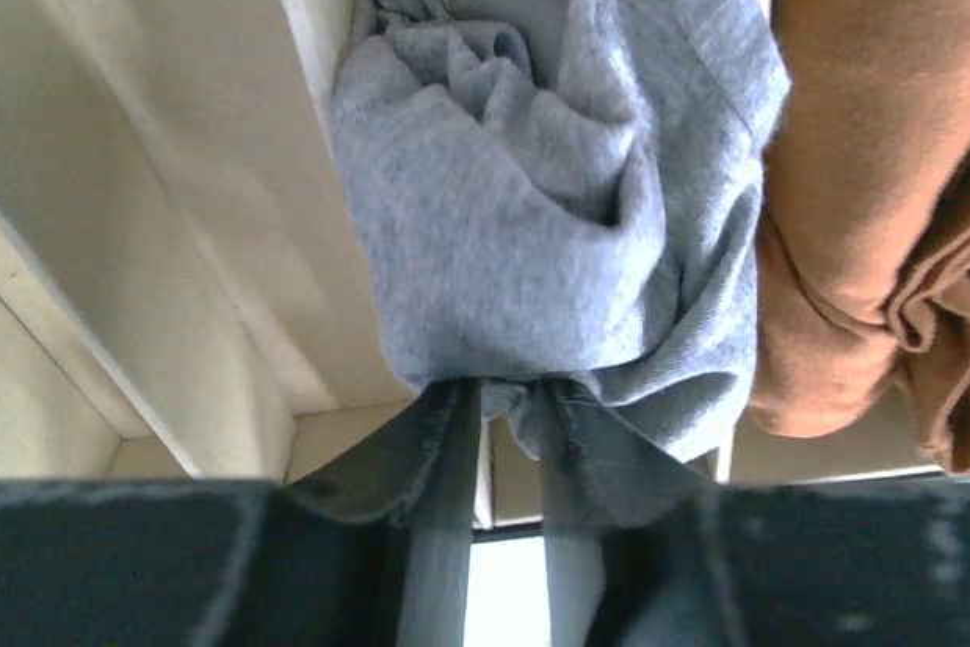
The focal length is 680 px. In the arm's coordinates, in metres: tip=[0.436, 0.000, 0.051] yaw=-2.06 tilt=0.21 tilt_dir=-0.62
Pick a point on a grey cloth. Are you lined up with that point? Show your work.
Grey cloth: pixel (553, 110)
Spot straight below the gripper: (501, 271)
Offset right in the image ≈ 0.008 m
Offset up in the image ≈ 0.066 m
Image right, in the arm's axes = (cos(yaw), sin(yaw)) = (cos(-2.06), sin(-2.06)) = (-0.470, -0.883)
Image up, in the arm's axes = (-sin(yaw), cos(yaw)) = (0.883, -0.470)
Move = offset right × image right + offset up × image up = 0.008 × (-0.470, -0.883) + 0.066 × (0.883, -0.470) = (0.055, -0.038) m
Target = tip + move = (0.436, 0.000) + (0.055, -0.038) = (0.491, -0.038) m
Length of the move = √(0.055² + (-0.038)²) = 0.067 m
Lined up (within 0.02 m)? 0.067 ≥ 0.02, so no
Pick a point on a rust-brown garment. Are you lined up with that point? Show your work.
Rust-brown garment: pixel (969, 5)
Spot straight below the gripper: (501, 271)
Offset right in the image ≈ 0.059 m
Offset up in the image ≈ 0.082 m
Image right, in the arm's axes = (cos(yaw), sin(yaw)) = (cos(-2.06), sin(-2.06)) = (-0.470, -0.883)
Image up, in the arm's axes = (-sin(yaw), cos(yaw)) = (0.883, -0.470)
Move = offset right × image right + offset up × image up = 0.059 × (-0.470, -0.883) + 0.082 × (0.883, -0.470) = (0.045, -0.091) m
Target = tip + move = (0.436, 0.000) + (0.045, -0.091) = (0.481, -0.091) m
Length of the move = √(0.045² + (-0.091)²) = 0.102 m
Lined up (within 0.02 m)? 0.102 ≥ 0.02, so no
